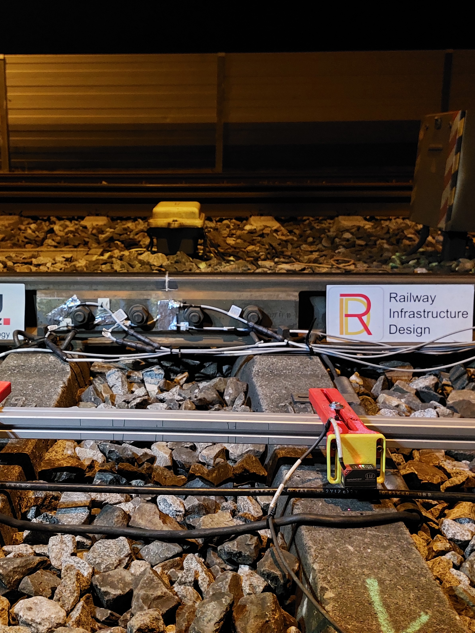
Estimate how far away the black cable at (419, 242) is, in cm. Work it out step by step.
Opposite edges: (428, 226), (408, 256)
Real span ≈ 17.4 cm
Span in pixels = √((428 − 408)² + (256 − 226)²) = 36 px
Focal length ≈ 640 px
Distance = focal length × real span / span in pixels = 640 × 17.4 / 36 = 309.3 cm
